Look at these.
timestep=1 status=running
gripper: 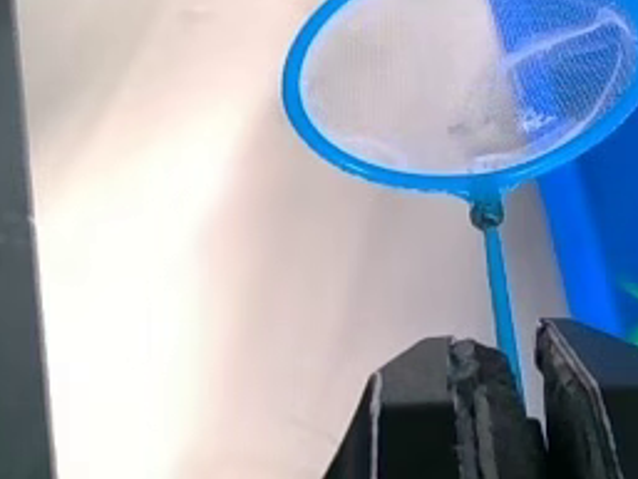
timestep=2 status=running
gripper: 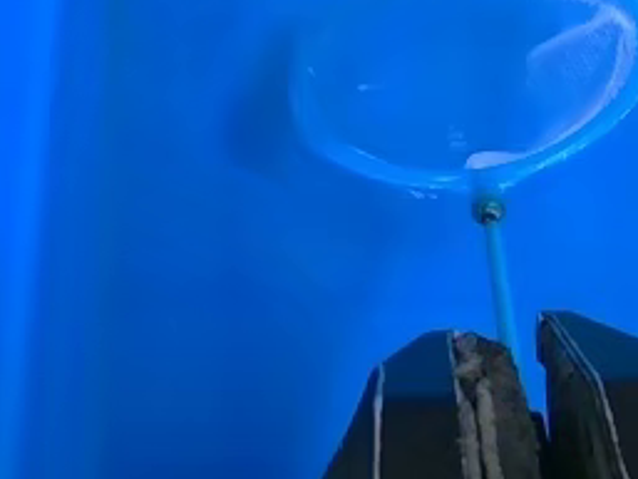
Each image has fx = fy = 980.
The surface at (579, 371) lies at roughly 7.4 cm from the camera.
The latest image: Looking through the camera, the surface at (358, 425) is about 7.3 cm away.
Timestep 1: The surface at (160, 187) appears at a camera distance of 40.1 cm.
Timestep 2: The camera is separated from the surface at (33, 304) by 11.5 cm.
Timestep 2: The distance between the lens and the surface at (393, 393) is 7.5 cm.
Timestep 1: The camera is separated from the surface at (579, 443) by 6.8 cm.
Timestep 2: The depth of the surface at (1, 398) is 10.8 cm.
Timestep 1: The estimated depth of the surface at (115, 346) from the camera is 35.6 cm.
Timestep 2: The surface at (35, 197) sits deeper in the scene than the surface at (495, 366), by 4.1 cm.
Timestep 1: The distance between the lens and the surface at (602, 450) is 6.6 cm.
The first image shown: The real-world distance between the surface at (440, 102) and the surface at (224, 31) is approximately 28.3 cm.
